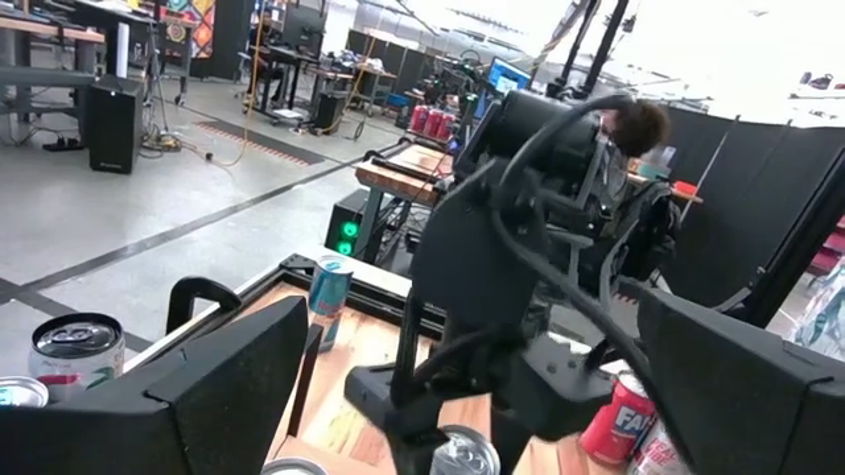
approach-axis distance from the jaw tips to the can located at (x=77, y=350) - 16.9cm
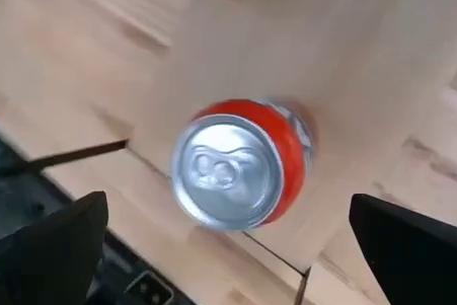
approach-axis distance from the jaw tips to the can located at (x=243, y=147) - 5.3cm
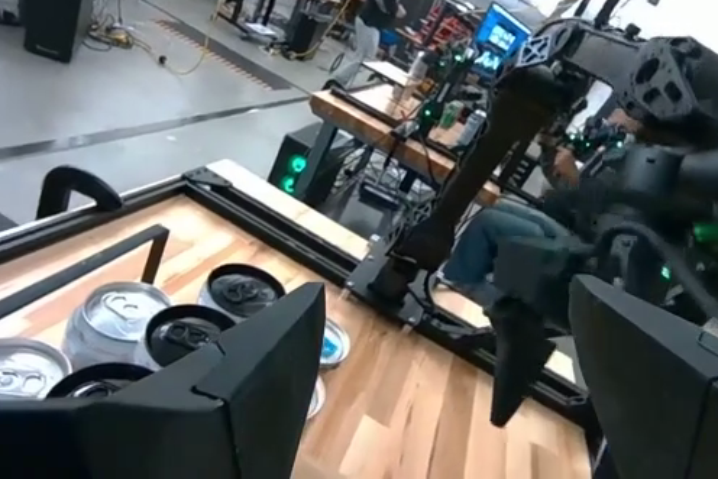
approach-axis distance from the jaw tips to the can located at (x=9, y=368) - 9.8cm
